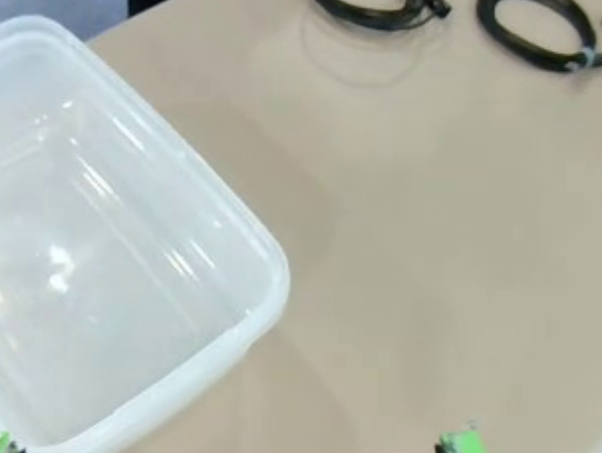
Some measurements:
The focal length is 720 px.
What's the length of the vector from the surface at (157, 239) to the surface at (16, 134), in mm? Tell me briefly.
It's about 165mm.

the camera and the surface at (16, 134) more than 300mm apart? Write 1 for yes and 0 for no.
1

How much further from the lens than the surface at (157, 239) is the surface at (430, 26), in mm? Tell me briefly.
It's 198mm deeper.

How far is the surface at (430, 26) from the surface at (146, 438), in mm? Tell me briefly.
About 526mm, straight-line.

Give me the depth of the surface at (344, 177). (in mm) Tell me briefly.
635mm or so.

So how far away from us is the surface at (263, 155) in this picture, in mm? Tell me briefly.
Roughly 637mm.

The surface at (539, 177) or the surface at (146, 438), farther from camera? Tell me briefly.
The more distant is the surface at (539, 177).

Taking depth into account, what's the distance between the surface at (539, 177) and the surface at (344, 177), in mm? Tell me briefly.
Close to 193mm.

